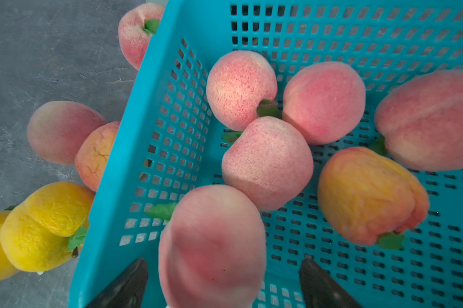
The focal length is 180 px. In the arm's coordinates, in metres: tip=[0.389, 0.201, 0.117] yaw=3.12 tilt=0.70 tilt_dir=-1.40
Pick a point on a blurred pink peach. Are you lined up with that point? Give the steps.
Blurred pink peach: pixel (213, 245)
Where the gripper would land if lowered vertically: (226, 244)
Offset right in the image ≈ -0.007 m
Offset up in the image ≈ -0.001 m
Image right, in the arm's axes = (cos(yaw), sin(yaw)) = (cos(3.12), sin(3.12)) = (-1.000, 0.022)
Image up, in the arm's axes = (-sin(yaw), cos(yaw)) = (-0.022, -1.000)
Move = offset right * image right + offset up * image up = -0.007 * (-1.000, 0.022) + (-0.001) * (-0.022, -1.000) = (0.007, 0.001) m
Goal = tip + move = (0.389, 0.201) + (0.007, 0.001) = (0.396, 0.202) m
Distance to move = sqrt(0.007^2 + 0.001^2) = 0.007 m
Lined up (within 0.02 m)? 0.007 < 0.02, so yes
